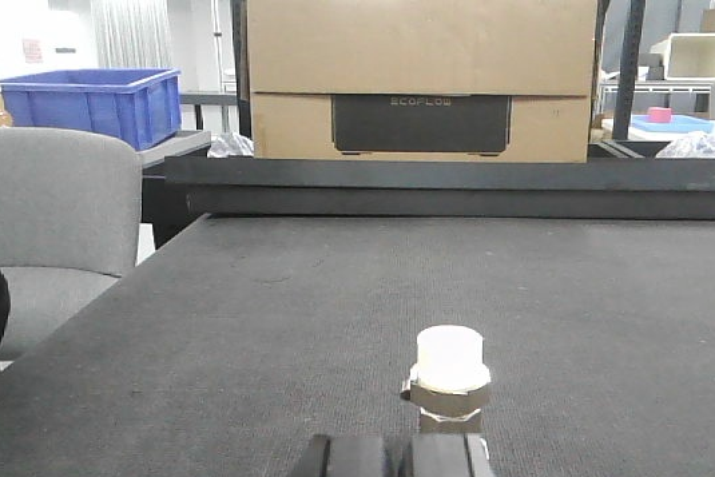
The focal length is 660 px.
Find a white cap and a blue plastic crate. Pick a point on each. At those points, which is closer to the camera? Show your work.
White cap: pixel (451, 382), depth ≈ 31.1 cm
Blue plastic crate: pixel (86, 100), depth ≈ 132.6 cm
Comparison: 31.1 < 132.6
Closer to the camera: white cap
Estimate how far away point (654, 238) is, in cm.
80.7
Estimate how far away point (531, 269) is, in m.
0.70
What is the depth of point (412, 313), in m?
0.60
